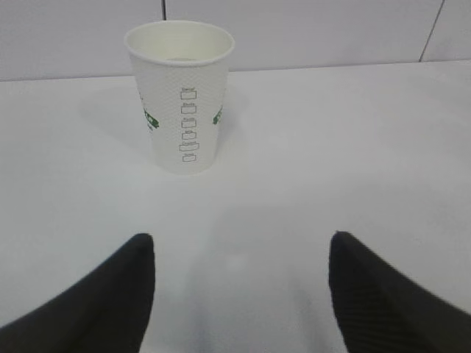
Question: From the tips of the fingers, how far is it to the cup located at (182, 96) (cm)?
Answer: 18.2 centimetres

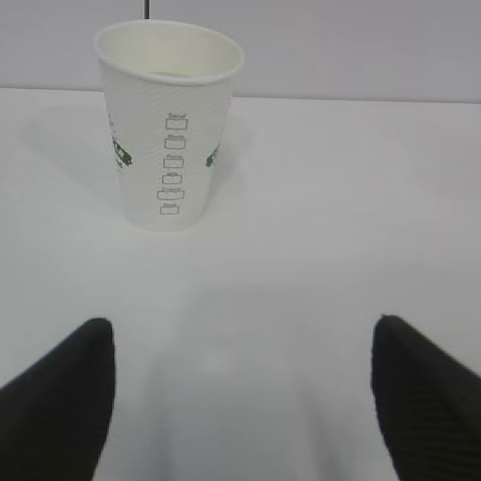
Question: From the tips of the fingers, how far is it to the paper cup located at (169, 124) (cm)?
Answer: 18.1 centimetres

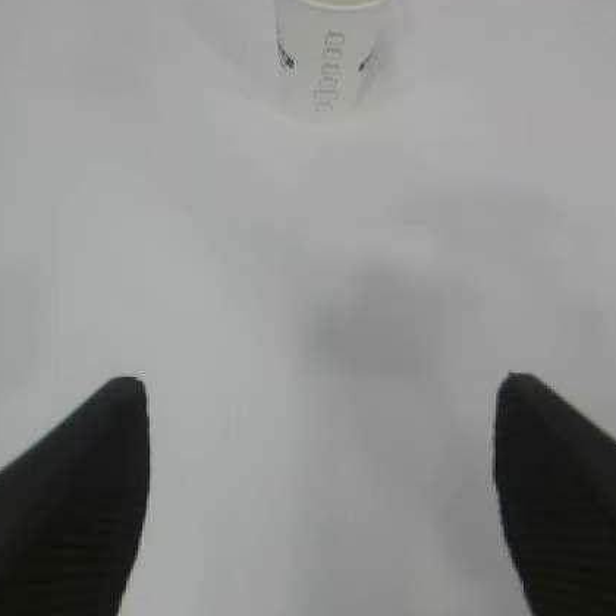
Question: From the tips of the fingers, how far is it to the paper cup located at (332, 21) (cm)?
Answer: 30.7 centimetres

